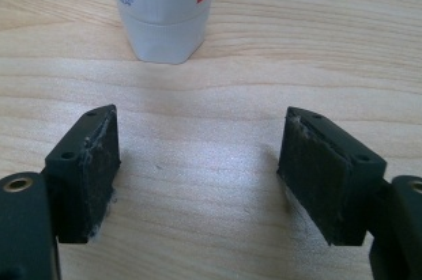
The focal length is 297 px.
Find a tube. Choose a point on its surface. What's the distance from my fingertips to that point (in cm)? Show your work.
Where the fingertips would meet: pixel (199, 135), depth: about 11.2 cm
Tube: pixel (163, 3), depth: about 9.9 cm
Forward = object depth - fingertip depth = 9.9 - 11.2 = -1.3 cm
Right of the fingertips: about -1.3 cm
Down from the fingertips: about -4.5 cm
Total distance = sqrt(forward^2 + right^2 + down^2) = sqrt((-1.3)^2 + (-1.3)^2 + (-4.5)^2) = 4.9 cm
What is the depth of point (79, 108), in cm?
11.8
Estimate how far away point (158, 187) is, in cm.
10.4
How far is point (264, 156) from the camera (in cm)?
11.0
